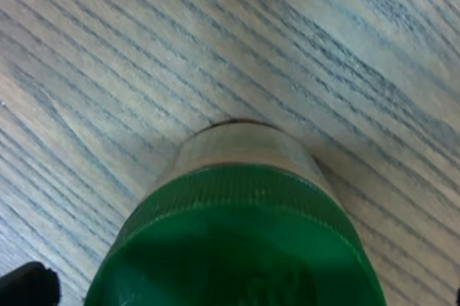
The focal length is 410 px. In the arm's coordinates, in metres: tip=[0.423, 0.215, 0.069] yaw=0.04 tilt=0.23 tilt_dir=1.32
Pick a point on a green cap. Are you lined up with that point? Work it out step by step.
Green cap: at (235, 283)
Going straight down, the gripper lands at: (265, 286)
Error right in the image ≈ -0.007 m
Error up in the image ≈ 0.008 m
Image right, in the arm's axes = (cos(yaw), sin(yaw)) = (cos(0.04), sin(0.04)) = (0.999, 0.040)
Image up, in the arm's axes = (-sin(yaw), cos(yaw)) = (-0.040, 0.999)
Move = error right * image right + error up * image up = -0.007 * (0.999, 0.040) + 0.008 * (-0.040, 0.999) = (-0.007, 0.008) m
Goal = tip + move = (0.423, 0.215) + (-0.007, 0.008) = (0.416, 0.223) m
Distance to move = sqrt((-0.007)^2 + 0.008^2) = 0.011 m
Lined up (within 0.02 m)? 0.011 < 0.02, so yes
